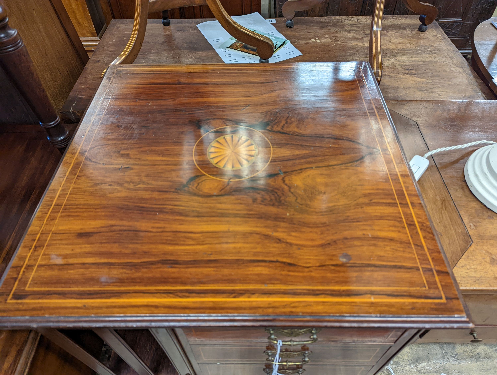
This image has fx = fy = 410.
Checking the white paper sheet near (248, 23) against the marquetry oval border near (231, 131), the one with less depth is the marquetry oval border.
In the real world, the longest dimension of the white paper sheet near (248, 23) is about 32 cm.
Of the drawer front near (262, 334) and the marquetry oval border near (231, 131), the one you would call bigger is the drawer front.
